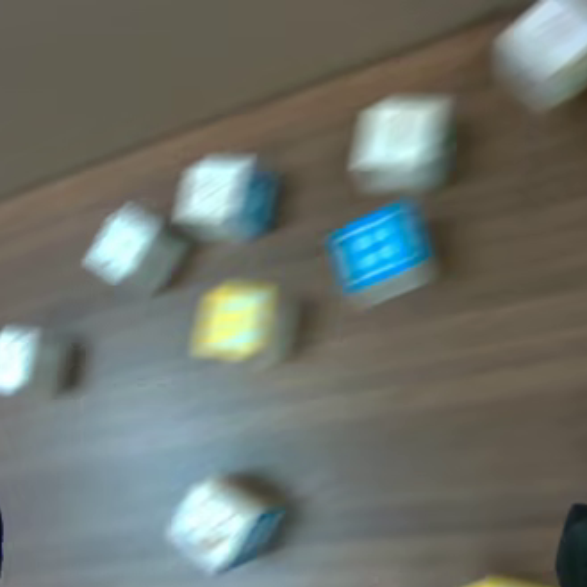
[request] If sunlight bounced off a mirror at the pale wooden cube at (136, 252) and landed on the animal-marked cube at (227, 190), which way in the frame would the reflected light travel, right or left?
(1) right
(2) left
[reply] 1
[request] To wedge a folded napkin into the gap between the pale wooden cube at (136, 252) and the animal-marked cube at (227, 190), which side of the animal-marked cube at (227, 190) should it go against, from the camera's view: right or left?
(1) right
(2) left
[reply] 2
